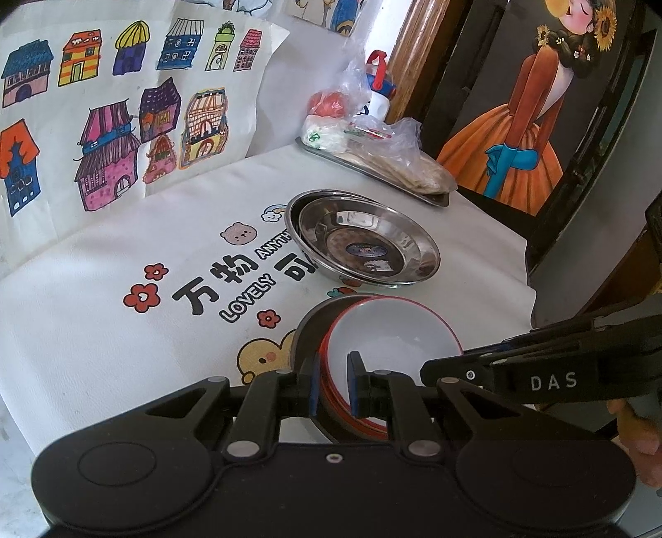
The spot at column 229, row 196 appears at a camera distance of 35 cm.
Of the spot at column 458, row 428 and the spot at column 418, row 272, the more remote from the camera is the spot at column 418, row 272.
Along the camera's viewing axis, the spot at column 94, row 262 is 22 cm out.
